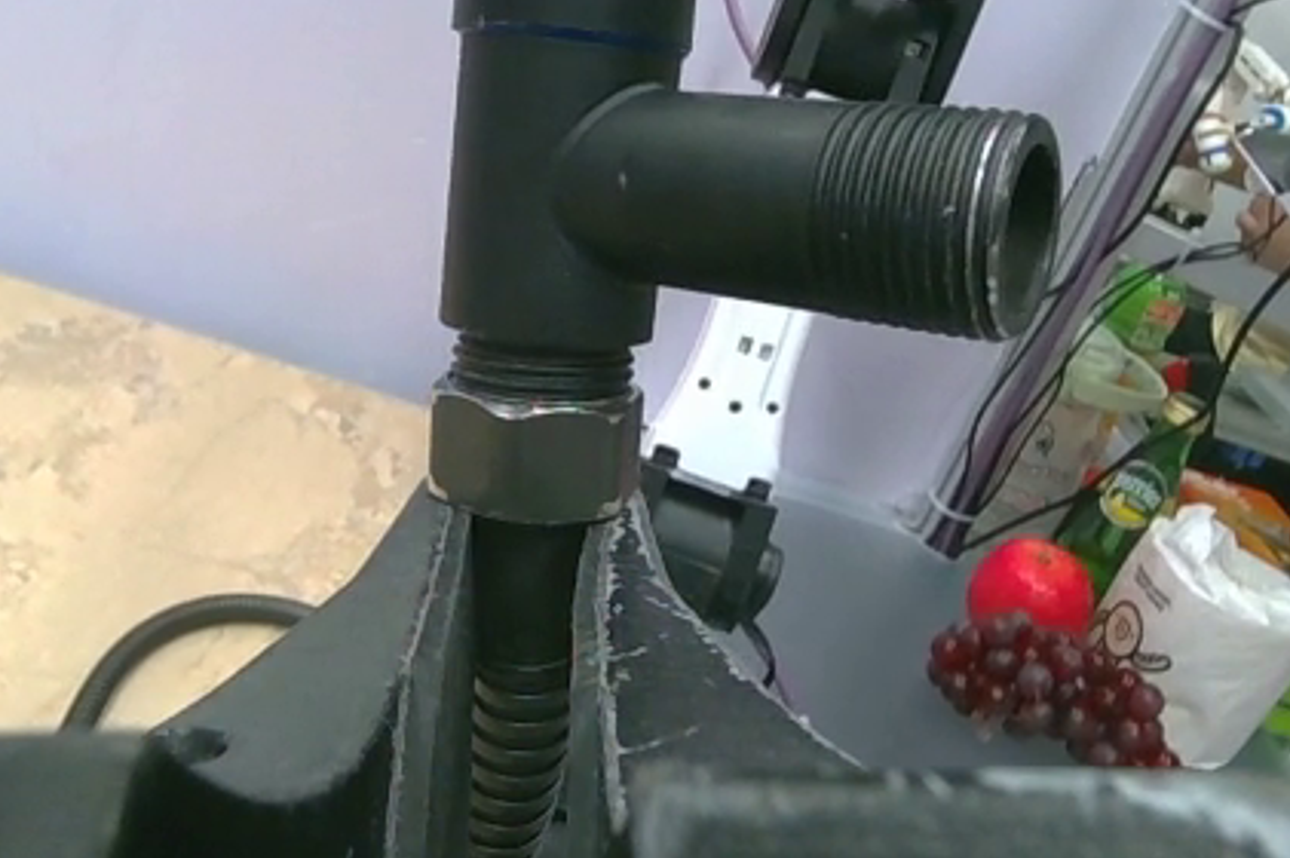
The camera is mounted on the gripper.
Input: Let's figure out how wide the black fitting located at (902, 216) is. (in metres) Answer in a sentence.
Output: Side to side, the width of the black fitting located at (902, 216) is about 0.019 metres.
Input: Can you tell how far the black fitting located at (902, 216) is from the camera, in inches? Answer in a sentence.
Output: The camera sees the black fitting located at (902, 216) at a depth of 4.0 inches.
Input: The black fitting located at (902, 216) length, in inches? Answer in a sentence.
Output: In real life, the black fitting located at (902, 216) is about 1.8 inches long.
